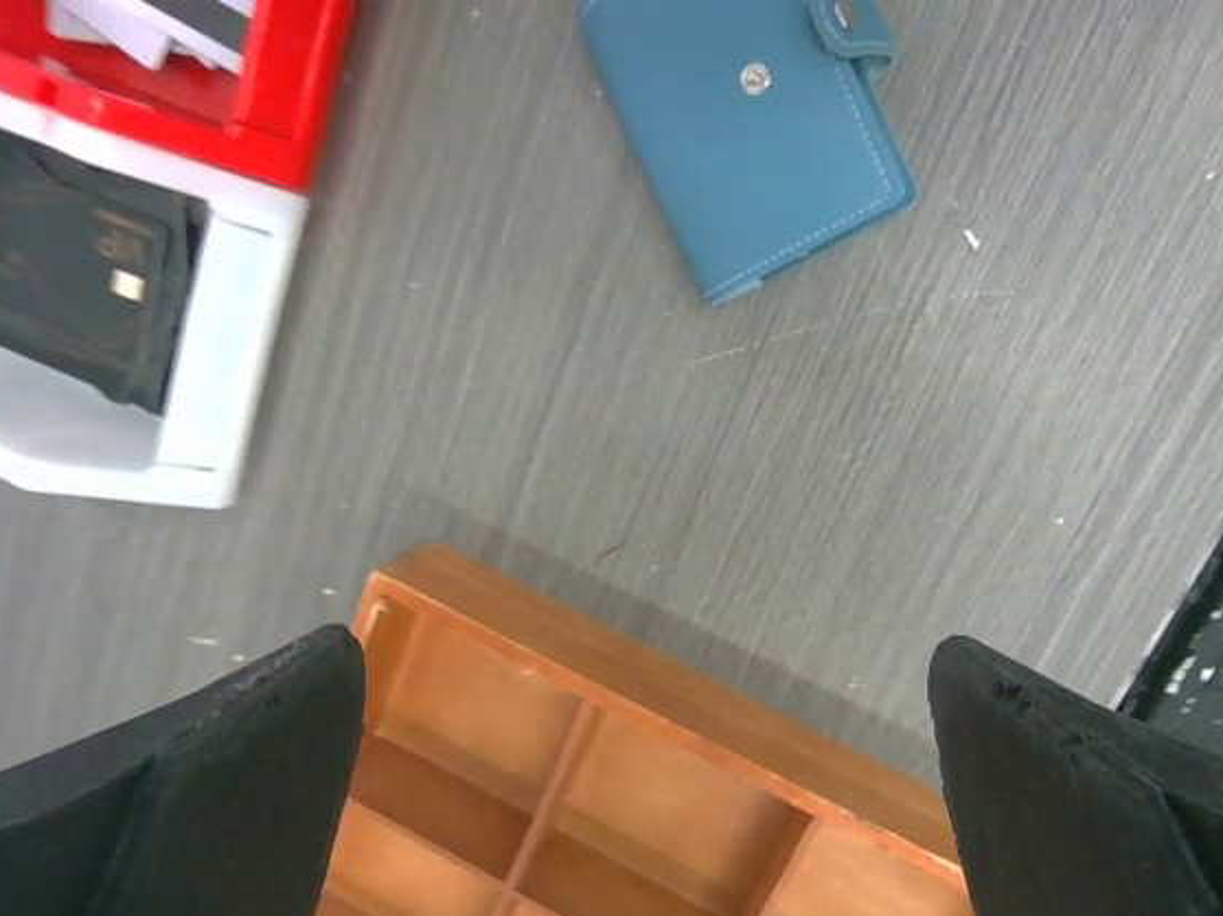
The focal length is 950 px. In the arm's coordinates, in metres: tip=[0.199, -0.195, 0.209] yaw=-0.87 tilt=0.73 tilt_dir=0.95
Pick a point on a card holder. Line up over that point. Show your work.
Card holder: at (739, 77)
Where the gripper would land: (771, 492)
Gap right in the picture: about -0.007 m
Gap up in the picture: about 0.129 m
Picture right, in the arm's axes = (cos(yaw), sin(yaw)) = (cos(-0.87), sin(-0.87)) = (0.645, -0.764)
Picture up, in the arm's axes = (-sin(yaw), cos(yaw)) = (0.764, 0.645)
Move = gap right * picture right + gap up * picture up = -0.007 * (0.645, -0.764) + 0.129 * (0.764, 0.645) = (0.094, 0.089) m
New position = tip + move = (0.199, -0.195) + (0.094, 0.089) = (0.293, -0.106) m
Distance to move = sqrt(0.094^2 + 0.089^2) = 0.129 m
Lined up to begin with (within 0.02 m)? 0.129 >= 0.02, so no
